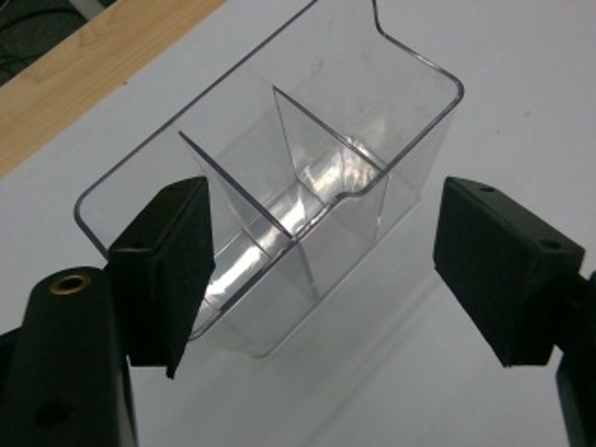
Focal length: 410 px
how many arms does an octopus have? An octopus has eight arms.
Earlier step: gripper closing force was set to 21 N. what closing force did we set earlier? 21 N
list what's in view divided clear bin, gripper jaws, white surface, wood-look strip
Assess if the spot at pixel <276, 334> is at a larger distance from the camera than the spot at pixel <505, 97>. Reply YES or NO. NO.
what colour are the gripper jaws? The gripper jaws are black.
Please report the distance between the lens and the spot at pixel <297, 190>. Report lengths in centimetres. 24.0 centimetres.
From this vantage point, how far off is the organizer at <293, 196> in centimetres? 23.9 centimetres.
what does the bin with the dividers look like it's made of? clear plastic
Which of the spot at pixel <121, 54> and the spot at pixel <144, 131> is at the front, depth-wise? The spot at pixel <144, 131>.
